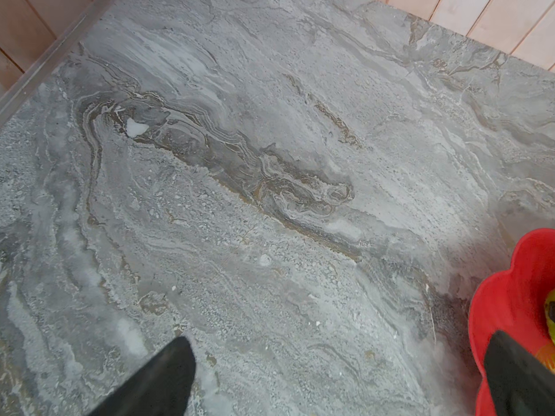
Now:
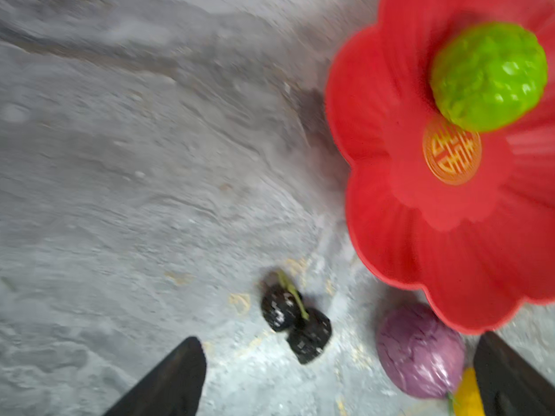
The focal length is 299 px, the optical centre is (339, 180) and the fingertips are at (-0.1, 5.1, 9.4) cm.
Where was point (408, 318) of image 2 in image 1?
out of view
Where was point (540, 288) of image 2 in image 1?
out of view
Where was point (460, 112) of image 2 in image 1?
out of view
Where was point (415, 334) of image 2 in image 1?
out of view
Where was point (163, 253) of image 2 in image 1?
[315, 394]
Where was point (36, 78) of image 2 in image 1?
[282, 242]
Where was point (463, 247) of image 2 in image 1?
out of view
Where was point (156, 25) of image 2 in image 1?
[355, 226]
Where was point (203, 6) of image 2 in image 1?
[384, 221]
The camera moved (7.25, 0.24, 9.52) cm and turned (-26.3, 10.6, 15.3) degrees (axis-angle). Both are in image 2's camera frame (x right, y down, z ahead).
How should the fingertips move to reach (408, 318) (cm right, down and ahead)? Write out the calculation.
Match in image 1: out of view, so can't triangulate
Estimated depth: about 21.2 cm
Right of the camera: about 5.0 cm
Down from the camera: about 9.2 cm
Offset = (right, down, depth) - fingertips = (5.0, 9.2, 21.2) - (-0.1, 5.1, 9.4) = (5.1, 4.1, 11.8) cm
Between the fingers? no
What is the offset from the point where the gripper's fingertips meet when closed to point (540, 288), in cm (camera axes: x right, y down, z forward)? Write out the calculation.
Match in image 1: out of view, so can't triangulate
Estimated depth: about 22.9 cm
Right of the camera: about 15.5 cm
Down from the camera: about 7.8 cm
Offset = (right, down, depth) - fingertips = (15.5, 7.8, 22.9) - (-0.1, 5.1, 9.4) = (15.6, 2.7, 13.5) cm
Between the fingers? no
